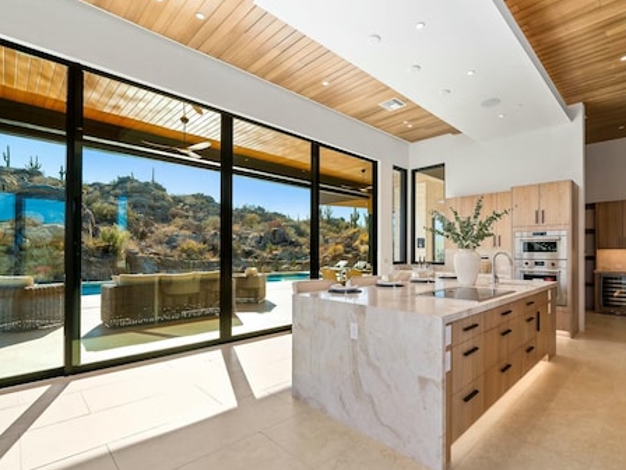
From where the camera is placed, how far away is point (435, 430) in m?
1.73

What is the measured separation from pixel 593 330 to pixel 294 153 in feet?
17.6

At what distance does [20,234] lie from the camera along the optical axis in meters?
3.39

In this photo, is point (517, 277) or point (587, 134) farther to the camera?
point (587, 134)

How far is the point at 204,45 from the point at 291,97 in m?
1.38

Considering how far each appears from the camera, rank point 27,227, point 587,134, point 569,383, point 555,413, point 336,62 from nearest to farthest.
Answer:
point 555,413
point 569,383
point 27,227
point 336,62
point 587,134

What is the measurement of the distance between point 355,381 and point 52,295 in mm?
3011

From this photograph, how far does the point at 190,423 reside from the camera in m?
2.47

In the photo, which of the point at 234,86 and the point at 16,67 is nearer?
the point at 16,67

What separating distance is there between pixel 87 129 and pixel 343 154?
3641 mm

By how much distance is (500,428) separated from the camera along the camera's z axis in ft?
6.93

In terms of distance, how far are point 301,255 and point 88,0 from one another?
3.58m

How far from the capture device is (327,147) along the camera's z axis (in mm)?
5817

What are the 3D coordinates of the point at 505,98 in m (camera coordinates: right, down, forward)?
(2.47, -1.72, 4.14)

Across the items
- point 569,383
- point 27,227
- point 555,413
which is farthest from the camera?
point 27,227

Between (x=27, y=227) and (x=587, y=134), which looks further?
(x=587, y=134)

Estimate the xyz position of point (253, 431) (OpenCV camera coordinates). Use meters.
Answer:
(-0.38, 1.33, 2.30)

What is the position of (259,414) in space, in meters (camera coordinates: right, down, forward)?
(-0.38, 1.35, 2.53)

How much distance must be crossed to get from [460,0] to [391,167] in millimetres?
4260

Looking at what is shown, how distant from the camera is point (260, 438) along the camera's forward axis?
2.20 metres

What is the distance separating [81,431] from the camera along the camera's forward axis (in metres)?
2.42

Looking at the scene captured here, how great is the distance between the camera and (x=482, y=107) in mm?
4435

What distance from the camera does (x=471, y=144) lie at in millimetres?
6192
